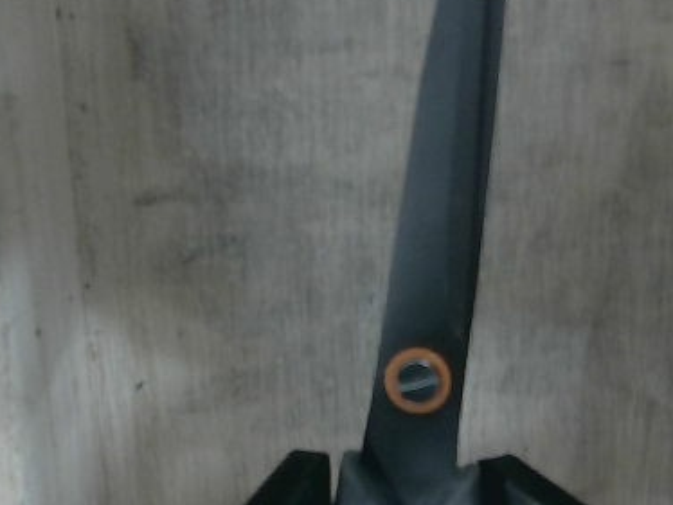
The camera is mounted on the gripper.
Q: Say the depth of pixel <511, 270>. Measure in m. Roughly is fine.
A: 0.18 m.
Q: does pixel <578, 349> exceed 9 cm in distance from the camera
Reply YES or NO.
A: YES.
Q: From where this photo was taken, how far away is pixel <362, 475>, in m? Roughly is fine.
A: 0.13 m.
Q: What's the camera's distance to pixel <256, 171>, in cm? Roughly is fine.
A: 18 cm.
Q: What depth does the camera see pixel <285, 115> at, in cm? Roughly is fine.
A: 17 cm.
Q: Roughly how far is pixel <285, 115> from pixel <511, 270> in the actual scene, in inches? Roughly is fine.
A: 2 in.
